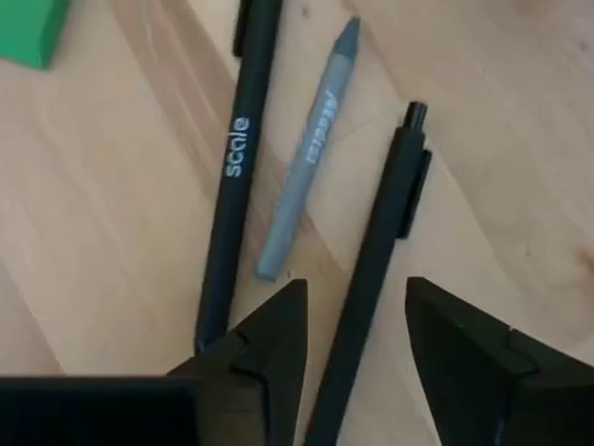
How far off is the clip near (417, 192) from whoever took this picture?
12.4 cm

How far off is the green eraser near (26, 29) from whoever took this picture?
13.0 cm

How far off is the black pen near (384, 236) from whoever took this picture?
12.1 cm

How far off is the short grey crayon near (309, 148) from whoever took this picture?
12.2 cm

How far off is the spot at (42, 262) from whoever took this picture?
13.2 cm

